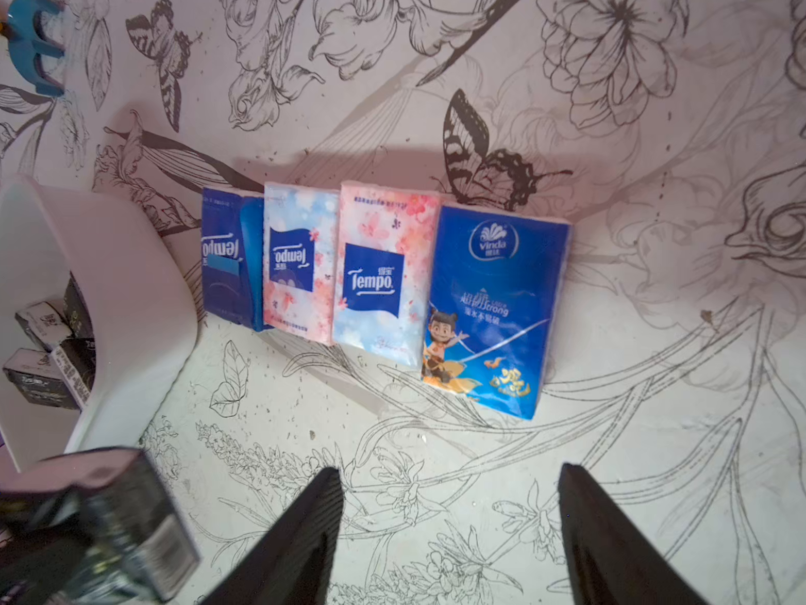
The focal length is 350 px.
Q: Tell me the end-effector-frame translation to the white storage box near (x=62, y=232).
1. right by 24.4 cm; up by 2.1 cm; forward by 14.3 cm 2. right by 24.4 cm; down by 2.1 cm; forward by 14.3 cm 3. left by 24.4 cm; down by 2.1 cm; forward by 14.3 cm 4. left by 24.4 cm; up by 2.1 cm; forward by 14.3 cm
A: 4
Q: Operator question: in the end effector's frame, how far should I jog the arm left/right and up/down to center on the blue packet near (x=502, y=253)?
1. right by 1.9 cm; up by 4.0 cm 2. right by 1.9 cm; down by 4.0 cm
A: 1
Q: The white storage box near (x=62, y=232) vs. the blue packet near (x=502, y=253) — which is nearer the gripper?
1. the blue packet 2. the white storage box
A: 1
